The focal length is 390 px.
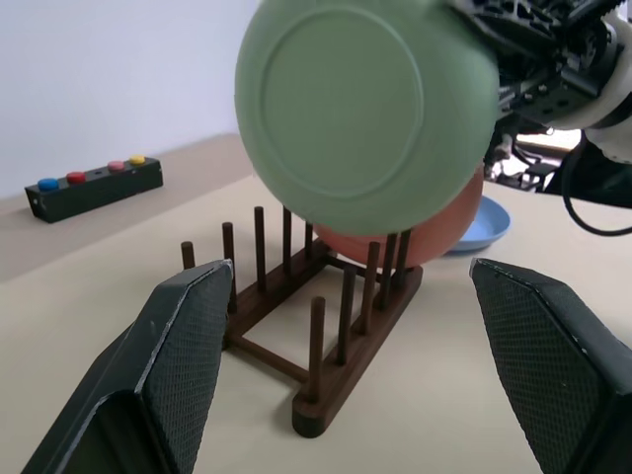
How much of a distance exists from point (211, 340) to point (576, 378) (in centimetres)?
6.9

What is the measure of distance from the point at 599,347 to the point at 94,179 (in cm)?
57.6

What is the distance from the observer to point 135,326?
0.068 meters

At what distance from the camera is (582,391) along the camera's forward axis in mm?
61

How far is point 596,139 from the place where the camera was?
0.869 feet

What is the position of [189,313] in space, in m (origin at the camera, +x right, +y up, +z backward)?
(-0.024, -0.014, -0.074)

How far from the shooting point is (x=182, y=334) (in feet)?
0.230

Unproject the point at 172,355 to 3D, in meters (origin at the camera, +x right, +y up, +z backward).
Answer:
(-0.024, -0.020, -0.066)

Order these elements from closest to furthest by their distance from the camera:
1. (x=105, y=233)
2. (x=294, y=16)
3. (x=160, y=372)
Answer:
(x=160, y=372) < (x=294, y=16) < (x=105, y=233)

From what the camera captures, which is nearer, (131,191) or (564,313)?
(564,313)

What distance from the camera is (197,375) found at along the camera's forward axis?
0.250 ft

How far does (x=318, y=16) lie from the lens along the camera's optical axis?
19.1cm

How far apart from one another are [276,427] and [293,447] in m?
0.019

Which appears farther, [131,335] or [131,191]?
[131,191]

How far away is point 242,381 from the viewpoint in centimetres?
27.8

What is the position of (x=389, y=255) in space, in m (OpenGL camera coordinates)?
(0.059, -0.013, -0.319)

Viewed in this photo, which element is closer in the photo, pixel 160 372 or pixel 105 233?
pixel 160 372

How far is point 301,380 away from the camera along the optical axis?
0.890 ft

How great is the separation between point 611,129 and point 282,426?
0.287 m

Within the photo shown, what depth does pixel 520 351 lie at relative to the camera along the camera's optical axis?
0.078 metres

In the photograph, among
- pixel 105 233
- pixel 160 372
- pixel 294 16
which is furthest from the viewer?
pixel 105 233

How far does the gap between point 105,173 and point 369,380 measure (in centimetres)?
45.7
